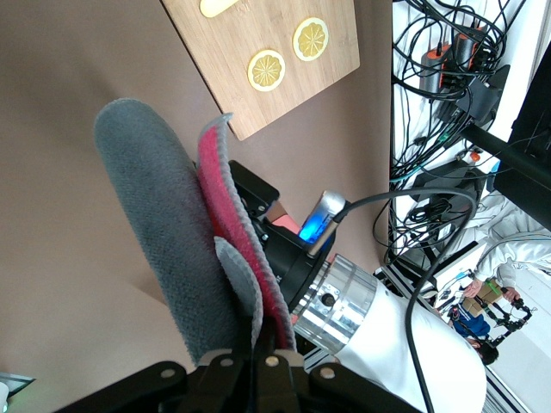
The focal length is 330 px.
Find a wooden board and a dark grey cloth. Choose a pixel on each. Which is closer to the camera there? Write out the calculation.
Wooden board: at (222, 42), depth: about 42.1 cm
Dark grey cloth: at (150, 168), depth: about 17.2 cm
Depths: 17.2 < 42.1
Closer to the camera: dark grey cloth
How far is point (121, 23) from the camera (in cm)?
36.5
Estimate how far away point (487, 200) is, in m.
1.384
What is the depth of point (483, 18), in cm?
60.7
